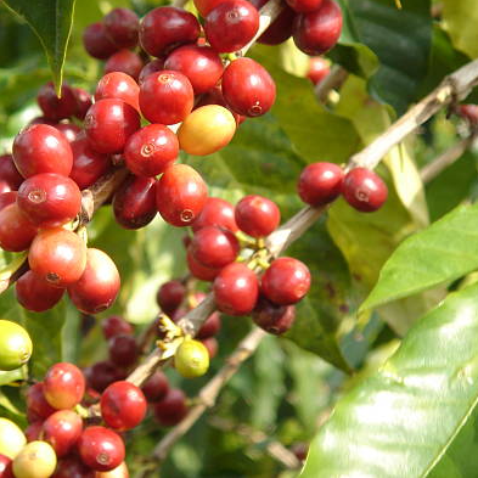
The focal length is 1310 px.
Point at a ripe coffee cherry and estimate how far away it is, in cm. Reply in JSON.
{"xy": [96, 284], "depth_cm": 29.2}
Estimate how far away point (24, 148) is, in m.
0.290
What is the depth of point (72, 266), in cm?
28.0
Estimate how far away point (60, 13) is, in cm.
30.3
